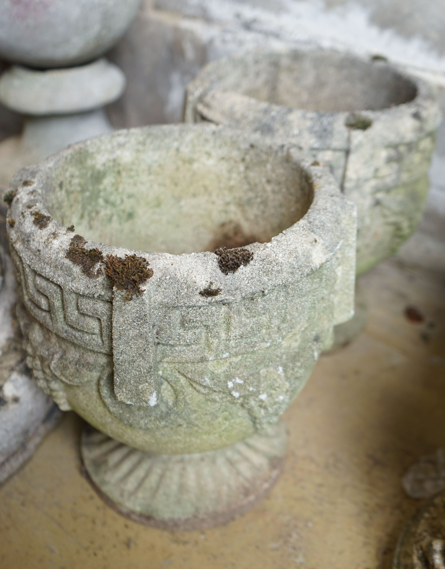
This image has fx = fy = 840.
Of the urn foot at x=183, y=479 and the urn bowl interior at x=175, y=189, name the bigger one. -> the urn bowl interior
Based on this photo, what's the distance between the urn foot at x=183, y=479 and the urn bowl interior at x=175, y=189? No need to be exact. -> approx. 0.36m
